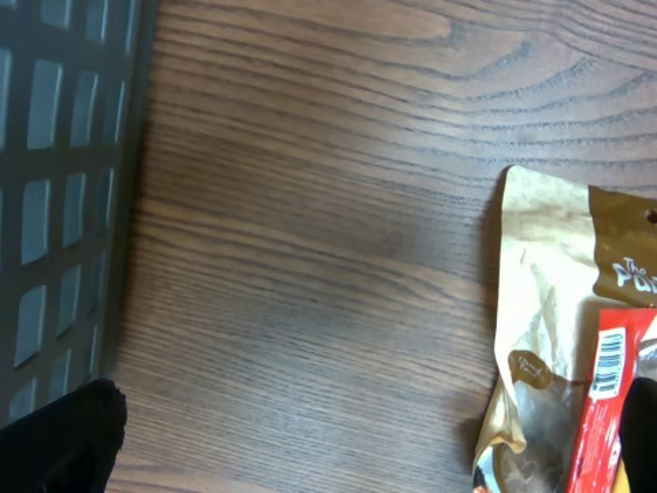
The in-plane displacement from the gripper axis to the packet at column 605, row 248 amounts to 0.116 m to the right and 0.021 m down.
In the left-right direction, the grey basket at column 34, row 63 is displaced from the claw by 0.104 m to the left.
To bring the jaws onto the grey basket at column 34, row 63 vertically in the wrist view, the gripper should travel 0.063 m up.
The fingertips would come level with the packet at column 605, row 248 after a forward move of 0.119 m.
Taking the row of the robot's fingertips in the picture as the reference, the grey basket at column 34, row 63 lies above it.
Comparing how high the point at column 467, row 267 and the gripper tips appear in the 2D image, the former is higher.
